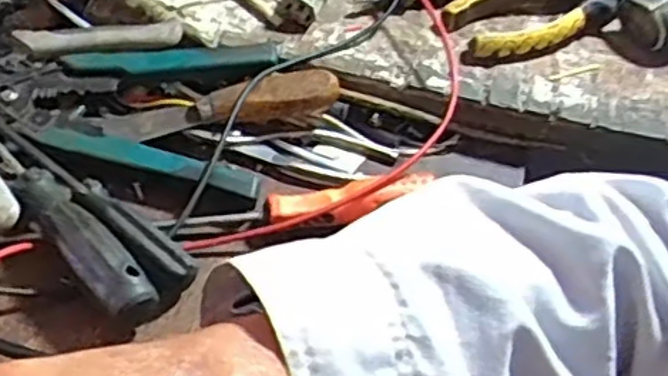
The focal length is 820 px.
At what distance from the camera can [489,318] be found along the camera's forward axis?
12.16 inches

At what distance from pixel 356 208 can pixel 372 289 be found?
0.144 metres

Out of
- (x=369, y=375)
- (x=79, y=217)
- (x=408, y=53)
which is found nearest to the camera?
(x=369, y=375)

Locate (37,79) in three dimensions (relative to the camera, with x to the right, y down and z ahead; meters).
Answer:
(-0.170, -0.063, 0.462)

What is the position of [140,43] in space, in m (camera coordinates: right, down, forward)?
(-0.113, -0.085, 0.474)

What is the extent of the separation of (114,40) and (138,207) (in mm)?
107

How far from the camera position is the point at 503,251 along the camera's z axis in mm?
344

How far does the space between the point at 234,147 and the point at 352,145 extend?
0.236 ft

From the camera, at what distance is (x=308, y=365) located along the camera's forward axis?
257 mm

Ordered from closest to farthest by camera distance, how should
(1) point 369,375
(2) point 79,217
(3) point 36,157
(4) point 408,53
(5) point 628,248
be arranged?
1. (1) point 369,375
2. (5) point 628,248
3. (2) point 79,217
4. (3) point 36,157
5. (4) point 408,53

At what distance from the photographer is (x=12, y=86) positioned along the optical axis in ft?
1.498

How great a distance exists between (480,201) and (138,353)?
17.4cm

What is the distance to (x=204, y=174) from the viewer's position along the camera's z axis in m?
0.428

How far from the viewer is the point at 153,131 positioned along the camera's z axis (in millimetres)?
458

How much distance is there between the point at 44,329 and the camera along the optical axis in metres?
0.373

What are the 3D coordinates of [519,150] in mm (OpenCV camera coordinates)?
(112, -23, 503)

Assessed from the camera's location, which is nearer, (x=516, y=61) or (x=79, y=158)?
(x=79, y=158)

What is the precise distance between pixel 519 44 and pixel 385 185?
0.500 feet

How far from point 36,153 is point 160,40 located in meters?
0.101

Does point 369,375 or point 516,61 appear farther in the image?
point 516,61

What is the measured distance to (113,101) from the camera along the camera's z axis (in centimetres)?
47.6

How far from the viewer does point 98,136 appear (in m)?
0.443

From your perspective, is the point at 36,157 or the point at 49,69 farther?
the point at 49,69
